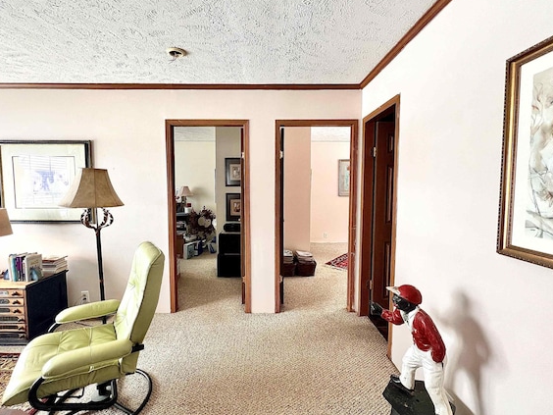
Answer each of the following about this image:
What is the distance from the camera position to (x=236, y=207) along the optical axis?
4662 millimetres

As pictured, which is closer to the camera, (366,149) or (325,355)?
(325,355)

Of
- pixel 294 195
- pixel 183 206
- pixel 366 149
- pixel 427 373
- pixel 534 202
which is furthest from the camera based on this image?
pixel 183 206

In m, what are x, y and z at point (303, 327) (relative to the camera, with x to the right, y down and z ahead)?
(0.26, 1.18, 2.77)

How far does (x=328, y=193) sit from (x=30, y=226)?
550 cm

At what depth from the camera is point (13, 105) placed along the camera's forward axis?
2.74 metres

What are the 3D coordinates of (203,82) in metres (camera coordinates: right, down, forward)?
(-0.74, -1.26, 2.76)

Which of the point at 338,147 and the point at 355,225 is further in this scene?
the point at 338,147

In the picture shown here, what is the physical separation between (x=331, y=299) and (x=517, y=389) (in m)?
2.38

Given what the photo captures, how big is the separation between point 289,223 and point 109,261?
2998 millimetres

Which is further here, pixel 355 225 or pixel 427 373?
pixel 355 225

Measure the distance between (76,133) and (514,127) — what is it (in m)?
3.49

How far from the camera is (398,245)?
2.09 metres

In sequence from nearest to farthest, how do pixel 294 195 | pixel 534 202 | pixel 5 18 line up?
pixel 534 202 < pixel 5 18 < pixel 294 195

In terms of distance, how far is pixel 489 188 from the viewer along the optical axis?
1258 mm

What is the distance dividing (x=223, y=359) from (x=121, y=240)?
1648 mm

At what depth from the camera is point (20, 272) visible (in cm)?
243

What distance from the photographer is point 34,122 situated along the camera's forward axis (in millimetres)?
2769

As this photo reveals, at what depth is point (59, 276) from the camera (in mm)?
2732

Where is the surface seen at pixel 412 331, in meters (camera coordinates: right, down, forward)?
(0.66, 0.60, 1.38)

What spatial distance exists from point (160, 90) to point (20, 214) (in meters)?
1.95

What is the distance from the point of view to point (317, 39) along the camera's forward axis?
1.92m

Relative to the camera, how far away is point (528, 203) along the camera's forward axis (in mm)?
1057
